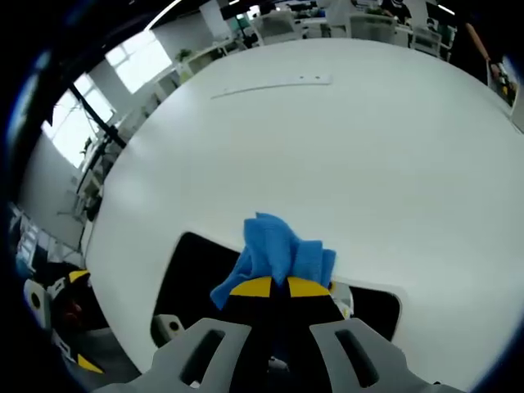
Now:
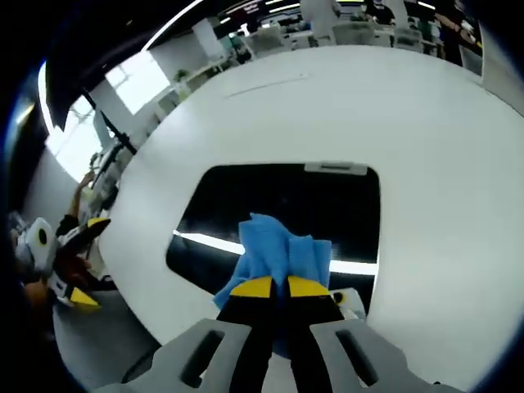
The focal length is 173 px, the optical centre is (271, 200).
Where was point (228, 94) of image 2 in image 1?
[222, 92]
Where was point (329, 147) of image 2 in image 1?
[351, 247]
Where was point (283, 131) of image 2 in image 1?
[287, 191]
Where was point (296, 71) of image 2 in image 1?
[310, 70]
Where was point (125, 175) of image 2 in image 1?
[108, 181]
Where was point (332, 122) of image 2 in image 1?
[362, 189]
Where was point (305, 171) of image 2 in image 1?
hidden
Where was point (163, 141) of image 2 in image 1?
[145, 148]
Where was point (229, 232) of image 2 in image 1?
hidden
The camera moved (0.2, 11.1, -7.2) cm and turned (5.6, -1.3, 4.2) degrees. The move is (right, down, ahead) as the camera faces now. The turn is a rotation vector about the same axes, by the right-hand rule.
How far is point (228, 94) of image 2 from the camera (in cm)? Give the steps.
In image 1: (222, 92)
Lens distortion: too large to triangulate
Estimated depth ≈ 47.1 cm
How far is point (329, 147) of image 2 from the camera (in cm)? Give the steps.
In image 1: (351, 247)
Lens distortion: too large to triangulate
Estimated depth ≈ 19.7 cm
